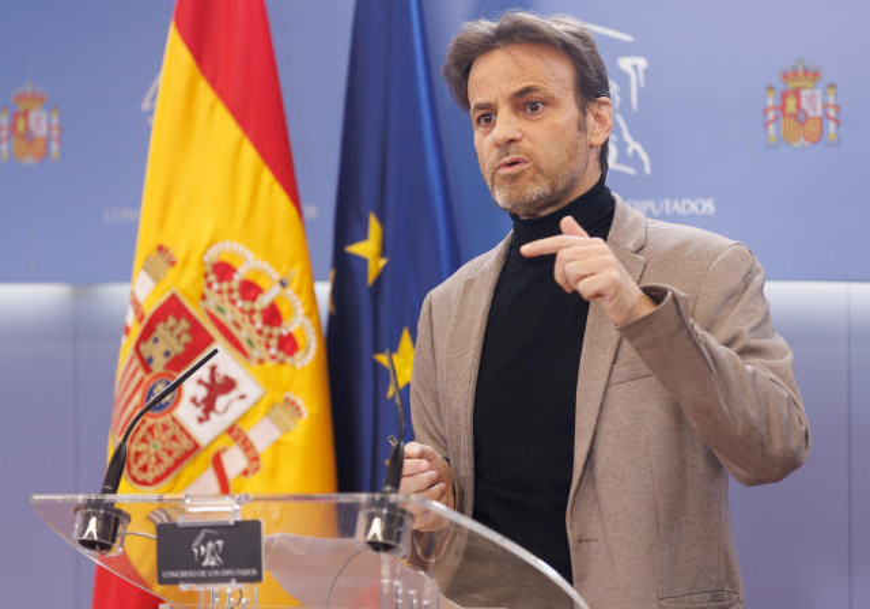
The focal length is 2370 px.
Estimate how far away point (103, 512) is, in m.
2.290
